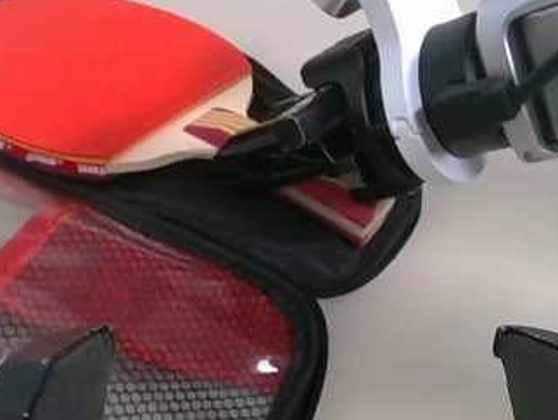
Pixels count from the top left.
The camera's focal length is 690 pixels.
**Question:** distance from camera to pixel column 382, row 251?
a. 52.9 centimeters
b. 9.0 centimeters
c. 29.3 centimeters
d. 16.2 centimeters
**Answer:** c. 29.3 centimeters

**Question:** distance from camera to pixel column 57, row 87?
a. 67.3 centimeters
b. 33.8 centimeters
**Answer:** b. 33.8 centimeters

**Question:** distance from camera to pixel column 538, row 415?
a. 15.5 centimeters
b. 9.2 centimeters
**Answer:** b. 9.2 centimeters

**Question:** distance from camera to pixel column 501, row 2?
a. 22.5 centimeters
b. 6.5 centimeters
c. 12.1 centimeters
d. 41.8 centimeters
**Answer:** a. 22.5 centimeters

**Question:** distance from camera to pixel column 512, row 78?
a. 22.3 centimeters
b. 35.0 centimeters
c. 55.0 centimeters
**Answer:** a. 22.3 centimeters

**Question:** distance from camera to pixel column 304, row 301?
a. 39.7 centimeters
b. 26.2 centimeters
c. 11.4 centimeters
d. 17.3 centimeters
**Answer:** b. 26.2 centimeters

